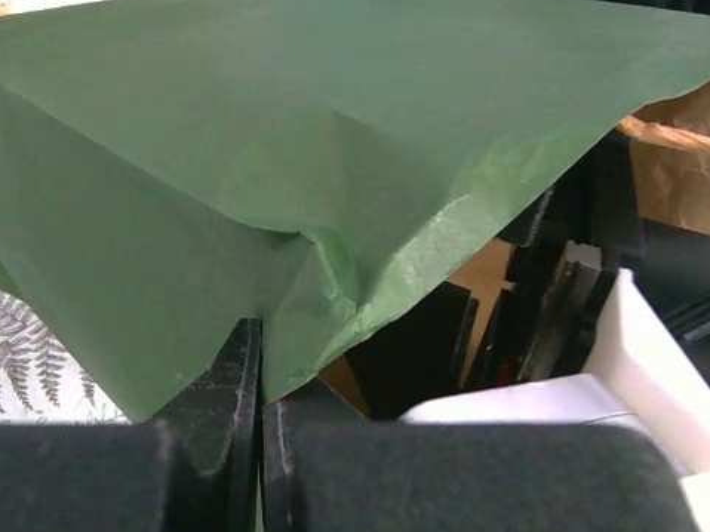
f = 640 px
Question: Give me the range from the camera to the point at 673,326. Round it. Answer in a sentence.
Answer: The point at 673,326 lies at roughly 15 centimetres from the camera.

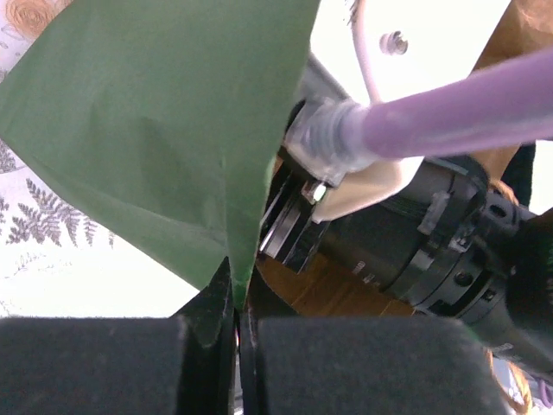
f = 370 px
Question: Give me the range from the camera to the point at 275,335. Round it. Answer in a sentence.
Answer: The point at 275,335 lies at roughly 4 centimetres from the camera.

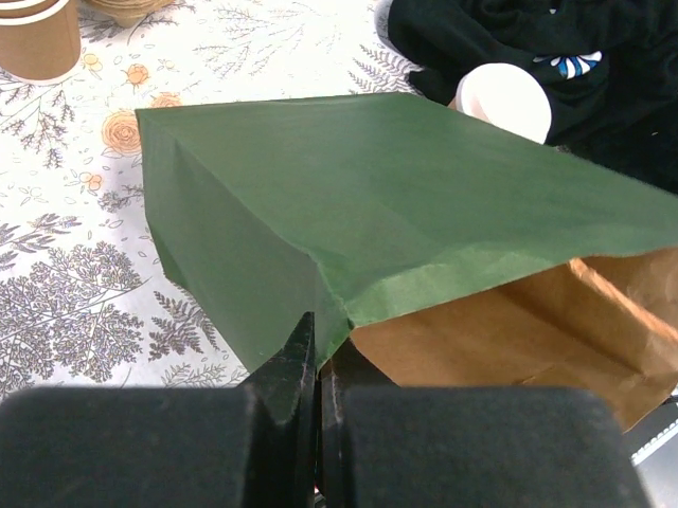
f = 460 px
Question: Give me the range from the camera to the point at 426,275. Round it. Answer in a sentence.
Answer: The point at 426,275 lies at roughly 11 centimetres from the camera.

